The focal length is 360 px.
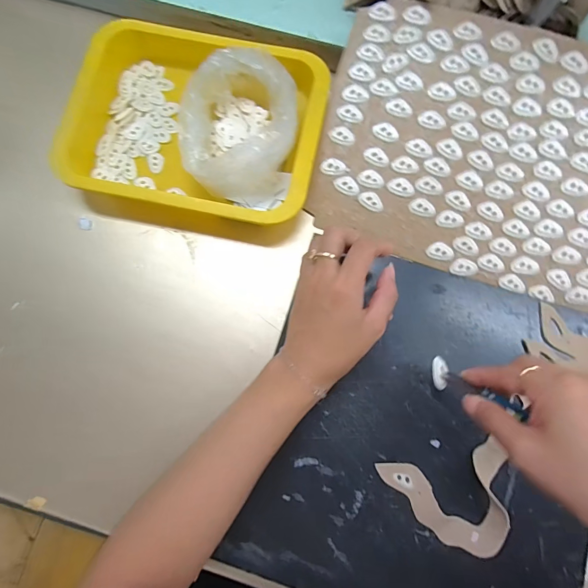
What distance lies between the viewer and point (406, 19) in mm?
354

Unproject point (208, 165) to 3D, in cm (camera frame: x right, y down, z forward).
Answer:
(-8.5, -12.7, 35.6)

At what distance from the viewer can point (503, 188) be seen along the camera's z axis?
0.357m

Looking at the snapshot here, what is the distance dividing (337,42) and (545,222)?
11.28 inches

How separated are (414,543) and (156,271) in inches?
13.86

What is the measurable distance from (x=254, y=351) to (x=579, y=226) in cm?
34.4

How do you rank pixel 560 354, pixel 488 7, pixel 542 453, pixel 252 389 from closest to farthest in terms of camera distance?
pixel 542 453 < pixel 252 389 < pixel 560 354 < pixel 488 7

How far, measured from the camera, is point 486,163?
35.6cm

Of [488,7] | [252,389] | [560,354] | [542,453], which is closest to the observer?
[542,453]

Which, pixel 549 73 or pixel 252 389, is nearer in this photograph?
pixel 252 389

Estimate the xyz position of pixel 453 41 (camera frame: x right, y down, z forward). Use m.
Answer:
(0.154, -0.244, 0.348)

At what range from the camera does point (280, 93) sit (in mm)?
369

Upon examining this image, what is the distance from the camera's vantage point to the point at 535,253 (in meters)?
0.359

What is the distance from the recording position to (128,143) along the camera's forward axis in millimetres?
394

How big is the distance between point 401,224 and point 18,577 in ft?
4.282

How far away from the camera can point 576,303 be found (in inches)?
14.15

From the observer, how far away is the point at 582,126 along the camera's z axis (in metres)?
0.345

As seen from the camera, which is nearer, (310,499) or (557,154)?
(310,499)

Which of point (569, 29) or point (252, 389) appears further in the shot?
point (569, 29)

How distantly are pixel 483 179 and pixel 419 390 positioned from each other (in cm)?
21.7

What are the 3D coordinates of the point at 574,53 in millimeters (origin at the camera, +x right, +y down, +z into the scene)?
(263, -226, 337)

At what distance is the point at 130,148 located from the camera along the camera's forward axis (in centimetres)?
39.4

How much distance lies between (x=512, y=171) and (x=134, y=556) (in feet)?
1.481
